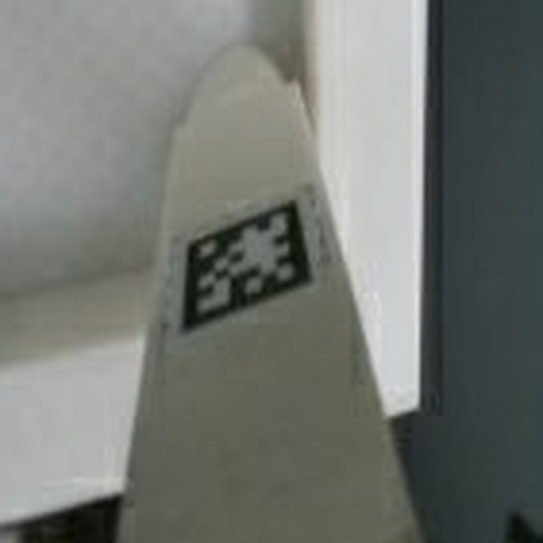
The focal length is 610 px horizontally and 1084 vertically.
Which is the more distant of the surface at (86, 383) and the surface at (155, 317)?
It's the surface at (86, 383).
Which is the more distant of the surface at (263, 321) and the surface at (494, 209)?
It's the surface at (494, 209).
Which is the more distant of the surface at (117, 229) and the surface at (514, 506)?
It's the surface at (514, 506).
